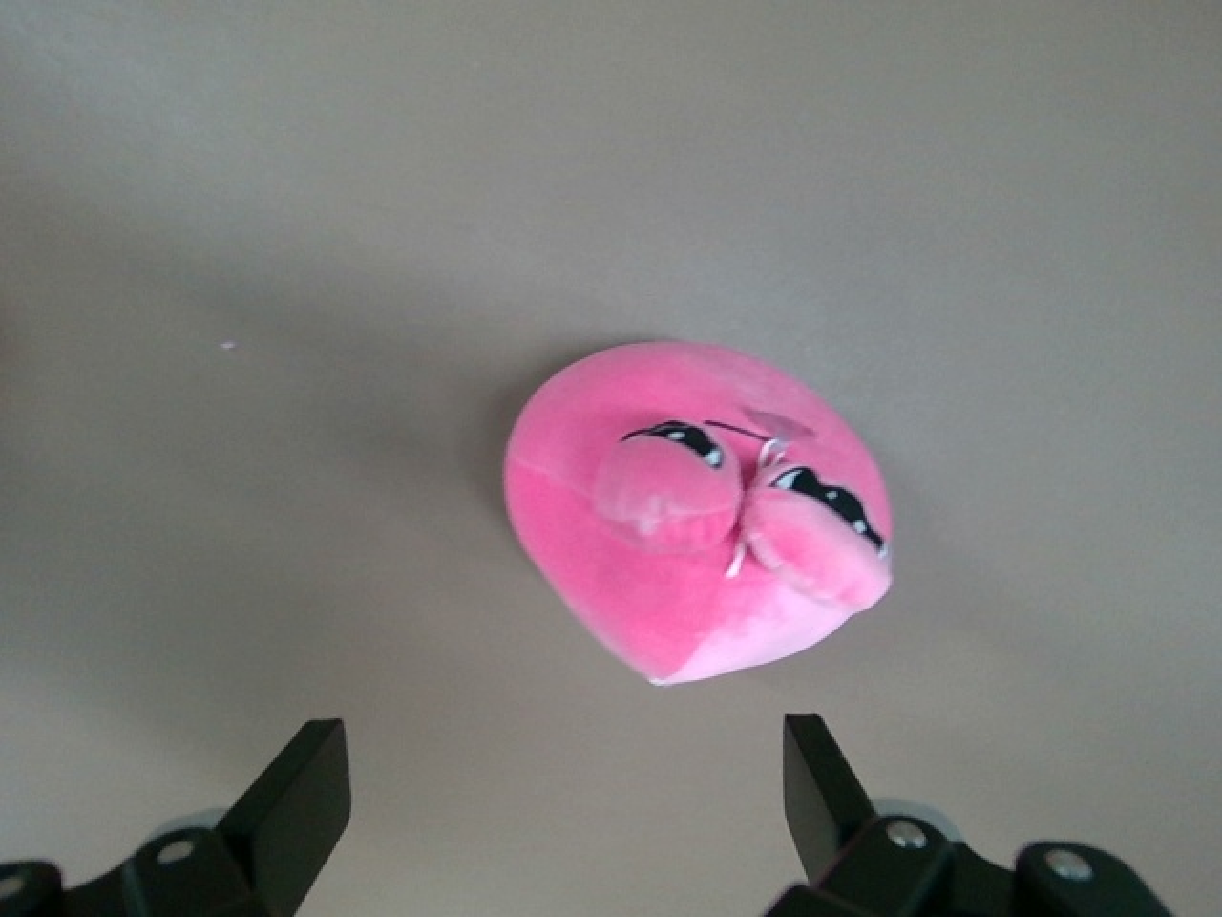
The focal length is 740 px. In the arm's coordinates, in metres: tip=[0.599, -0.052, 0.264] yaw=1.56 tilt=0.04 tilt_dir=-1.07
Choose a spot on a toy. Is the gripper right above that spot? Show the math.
Toy: at (686, 507)
Spot straight below the gripper: (597, 560)
Gap right in the image ≈ 0.032 m
Gap up in the image ≈ 0.035 m
Image right, in the arm's axes = (cos(yaw), sin(yaw)) = (cos(1.56), sin(1.56)) = (0.011, 1.000)
Image up, in the arm's axes = (-sin(yaw), cos(yaw)) = (-1.000, 0.011)
Move = gap right * image right + gap up * image up = 0.032 * (0.011, 1.000) + 0.035 * (-1.000, 0.011) = (-0.035, 0.032) m
Goal = tip + move = (0.599, -0.052) + (-0.035, 0.032) = (0.564, -0.020) m
Length of the move = sqrt((-0.035)^2 + 0.032^2) = 0.047 m
Lined up (within 0.02 m)? 0.047 >= 0.02, so no
